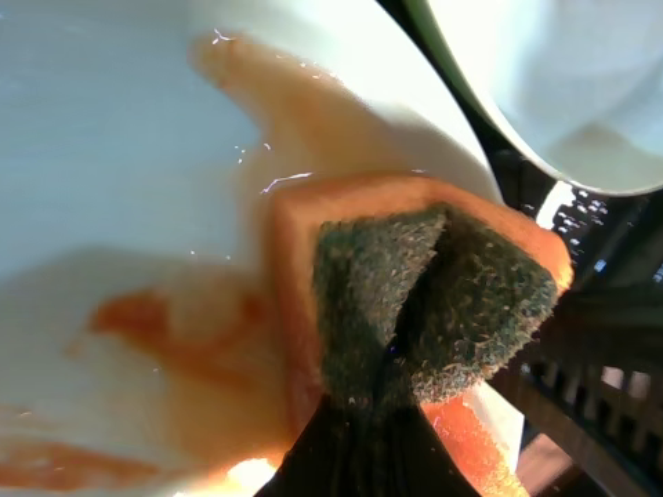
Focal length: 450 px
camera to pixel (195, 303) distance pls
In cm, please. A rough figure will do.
~8 centimeters
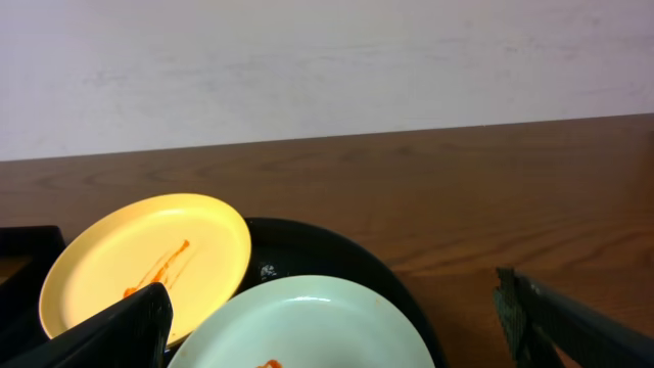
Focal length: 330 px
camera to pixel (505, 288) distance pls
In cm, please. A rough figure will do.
~9 centimeters
